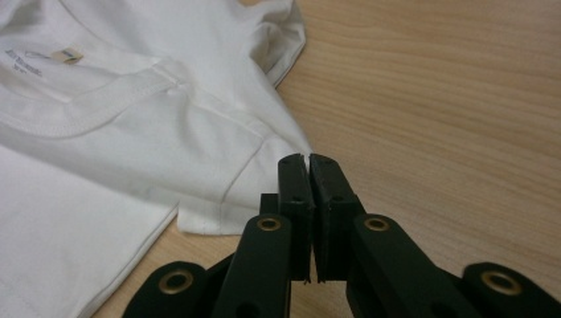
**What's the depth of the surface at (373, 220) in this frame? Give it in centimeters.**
7.1 cm

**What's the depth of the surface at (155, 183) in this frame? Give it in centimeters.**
13.5 cm

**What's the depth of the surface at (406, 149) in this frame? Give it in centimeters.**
14.4 cm

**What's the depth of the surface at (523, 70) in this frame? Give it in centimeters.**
15.7 cm

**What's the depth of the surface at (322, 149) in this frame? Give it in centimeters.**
14.9 cm

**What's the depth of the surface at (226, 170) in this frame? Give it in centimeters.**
12.7 cm

